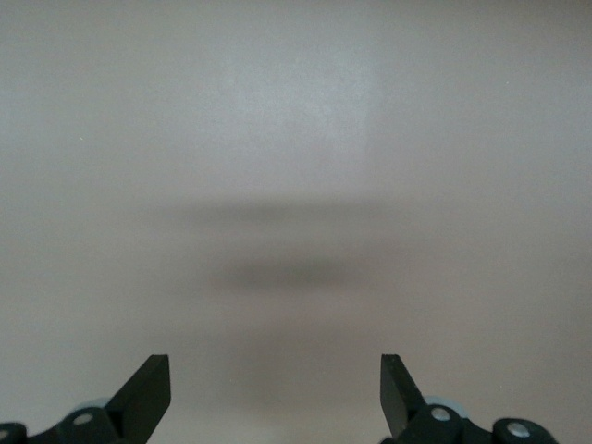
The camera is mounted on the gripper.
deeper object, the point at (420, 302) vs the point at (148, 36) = the point at (420, 302)
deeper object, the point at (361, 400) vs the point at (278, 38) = the point at (361, 400)
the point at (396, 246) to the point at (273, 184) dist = 20 centimeters
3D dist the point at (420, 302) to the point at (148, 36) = 52 centimeters
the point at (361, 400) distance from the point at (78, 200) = 52 centimeters
